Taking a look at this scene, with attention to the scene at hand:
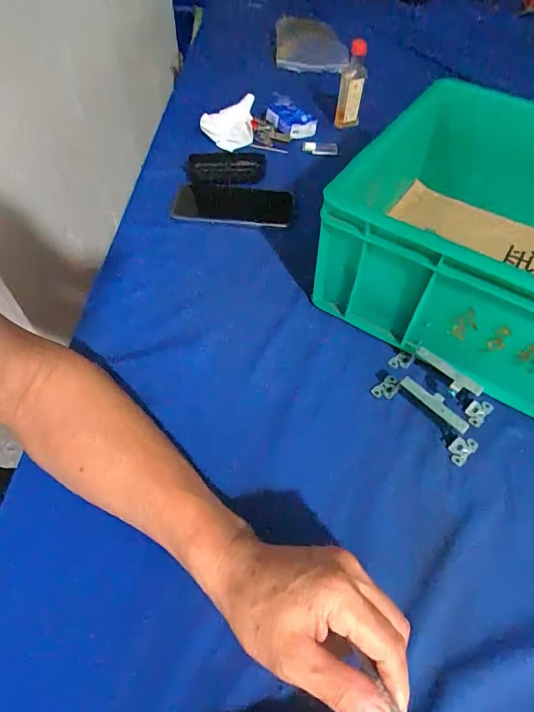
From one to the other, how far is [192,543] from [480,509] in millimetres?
250

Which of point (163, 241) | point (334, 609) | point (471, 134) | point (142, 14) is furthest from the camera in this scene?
point (142, 14)

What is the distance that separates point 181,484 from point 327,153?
549mm

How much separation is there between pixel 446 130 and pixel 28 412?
1.660 ft

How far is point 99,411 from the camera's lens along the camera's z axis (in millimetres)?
333

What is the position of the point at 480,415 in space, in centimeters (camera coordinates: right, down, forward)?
(20.9, 5.8, 41.5)

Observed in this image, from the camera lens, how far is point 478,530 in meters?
0.359

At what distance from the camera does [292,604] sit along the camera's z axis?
9.83 inches

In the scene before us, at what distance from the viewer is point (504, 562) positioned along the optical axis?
34.5cm

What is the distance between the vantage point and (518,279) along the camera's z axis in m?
0.319

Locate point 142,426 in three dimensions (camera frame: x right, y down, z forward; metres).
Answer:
(-0.100, 0.057, 0.340)

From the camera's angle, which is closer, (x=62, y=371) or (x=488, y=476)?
(x=62, y=371)

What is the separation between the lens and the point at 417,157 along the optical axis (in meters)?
0.511

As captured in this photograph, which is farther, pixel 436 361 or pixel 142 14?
pixel 142 14

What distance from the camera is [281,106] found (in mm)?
660

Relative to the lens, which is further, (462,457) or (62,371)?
(462,457)

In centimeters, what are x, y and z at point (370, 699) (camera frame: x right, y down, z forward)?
(5.7, 18.9, 23.4)

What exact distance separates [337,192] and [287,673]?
358 millimetres

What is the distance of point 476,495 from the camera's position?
37.5 cm

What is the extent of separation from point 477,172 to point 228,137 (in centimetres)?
35.5

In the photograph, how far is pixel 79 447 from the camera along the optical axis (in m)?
0.321

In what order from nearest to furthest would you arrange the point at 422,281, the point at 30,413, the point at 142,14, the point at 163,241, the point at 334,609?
the point at 334,609, the point at 30,413, the point at 422,281, the point at 163,241, the point at 142,14

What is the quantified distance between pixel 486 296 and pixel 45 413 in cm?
36.7
